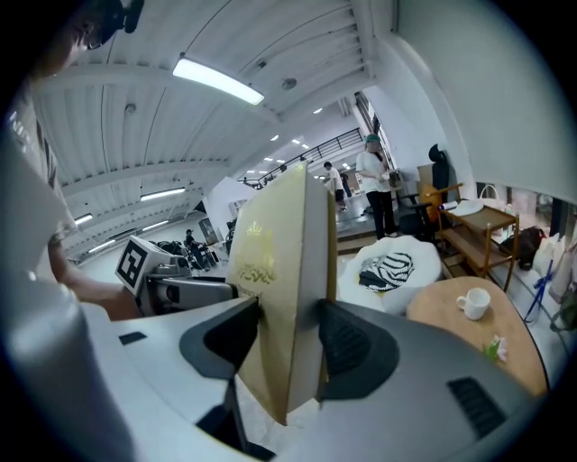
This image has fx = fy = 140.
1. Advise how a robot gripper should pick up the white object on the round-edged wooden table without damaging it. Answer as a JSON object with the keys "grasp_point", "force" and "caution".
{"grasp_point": "the handle or opposite sides of the rim", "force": "gentle but firm", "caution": "keep it upright in case it holds liquid, and avoid knocking the flowers nearby"}
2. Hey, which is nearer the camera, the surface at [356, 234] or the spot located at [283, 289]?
The spot located at [283, 289]
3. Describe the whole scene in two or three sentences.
A wide fisheye view shows a gripper holding a pale yellow, flat-sided object between its two dark fingertips. Behind it is a large white room with a high ribbed ceiling, strip lights and a few people standing in the background. On the right are a rounded white seat with striped fabric on it and wooden furniture.
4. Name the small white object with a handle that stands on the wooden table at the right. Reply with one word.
Mug
